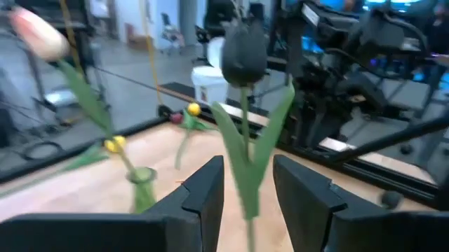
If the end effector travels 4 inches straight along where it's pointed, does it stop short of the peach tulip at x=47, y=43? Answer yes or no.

Yes

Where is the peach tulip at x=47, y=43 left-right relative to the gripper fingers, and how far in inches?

7.4 inches to the left

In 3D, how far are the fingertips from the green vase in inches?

Around 9.5 inches

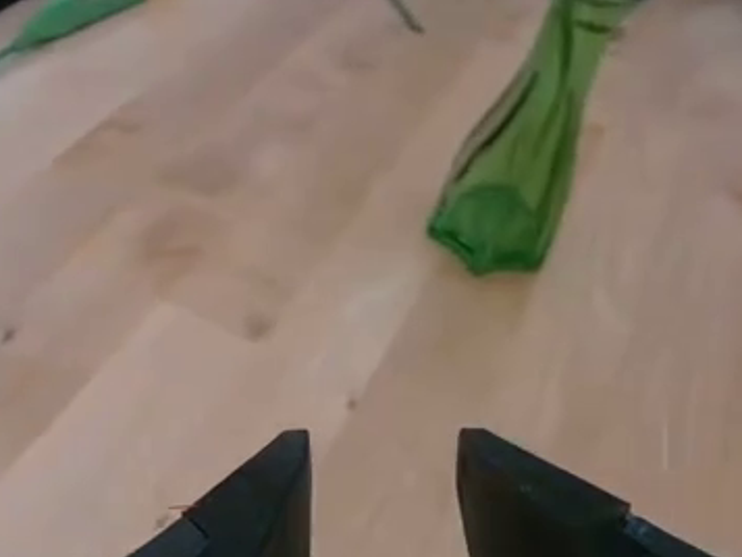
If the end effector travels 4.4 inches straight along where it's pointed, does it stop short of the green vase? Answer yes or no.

Yes

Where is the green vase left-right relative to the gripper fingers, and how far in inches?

2.8 inches to the right

